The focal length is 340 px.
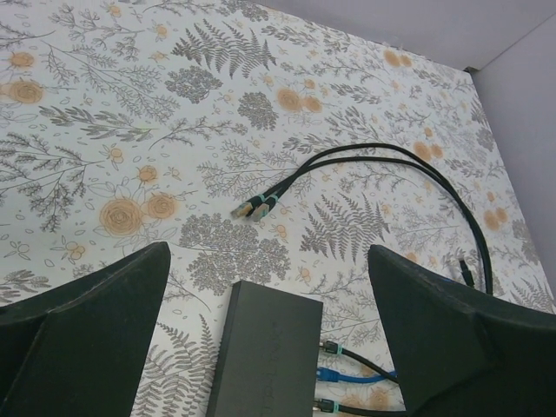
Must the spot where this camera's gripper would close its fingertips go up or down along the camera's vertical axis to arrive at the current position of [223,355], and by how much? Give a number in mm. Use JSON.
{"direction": "down", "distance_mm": 117}

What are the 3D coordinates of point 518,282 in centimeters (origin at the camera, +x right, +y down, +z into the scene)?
(42.9, 12.3, 58.5)

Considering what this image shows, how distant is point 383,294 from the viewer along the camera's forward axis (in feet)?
0.429

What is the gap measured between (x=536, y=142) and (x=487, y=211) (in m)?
0.214

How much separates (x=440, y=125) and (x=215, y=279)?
1.744ft

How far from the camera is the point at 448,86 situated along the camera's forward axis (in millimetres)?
712

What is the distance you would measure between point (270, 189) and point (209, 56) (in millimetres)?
207

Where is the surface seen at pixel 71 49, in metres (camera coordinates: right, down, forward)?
(-0.224, -0.182, 0.378)

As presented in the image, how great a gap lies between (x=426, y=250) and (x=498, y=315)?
478 mm

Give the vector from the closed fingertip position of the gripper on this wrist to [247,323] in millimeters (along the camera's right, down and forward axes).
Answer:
(-22, 91, 182)

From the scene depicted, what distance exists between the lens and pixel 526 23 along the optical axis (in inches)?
26.85

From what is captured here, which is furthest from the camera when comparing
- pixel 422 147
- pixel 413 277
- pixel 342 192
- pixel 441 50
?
pixel 441 50

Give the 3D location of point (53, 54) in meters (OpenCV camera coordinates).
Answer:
(-0.238, -0.172, 0.367)

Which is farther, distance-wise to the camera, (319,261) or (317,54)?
(317,54)

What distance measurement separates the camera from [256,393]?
1.028ft

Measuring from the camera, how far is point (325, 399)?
1.161 ft

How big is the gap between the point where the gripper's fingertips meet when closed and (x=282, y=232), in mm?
265

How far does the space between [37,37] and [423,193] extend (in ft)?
1.836

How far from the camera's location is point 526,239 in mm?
640

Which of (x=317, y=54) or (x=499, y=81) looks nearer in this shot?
(x=317, y=54)

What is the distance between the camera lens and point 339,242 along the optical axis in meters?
0.445

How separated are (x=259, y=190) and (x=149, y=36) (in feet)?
0.791

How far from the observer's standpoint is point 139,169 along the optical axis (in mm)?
364

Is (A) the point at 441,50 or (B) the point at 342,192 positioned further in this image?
(A) the point at 441,50

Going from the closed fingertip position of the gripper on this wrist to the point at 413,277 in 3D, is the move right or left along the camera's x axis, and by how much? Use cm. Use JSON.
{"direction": "right", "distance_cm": 4.5}

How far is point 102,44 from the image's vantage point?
39.7 centimetres

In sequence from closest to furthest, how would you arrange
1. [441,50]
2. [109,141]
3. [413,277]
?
[413,277] < [109,141] < [441,50]
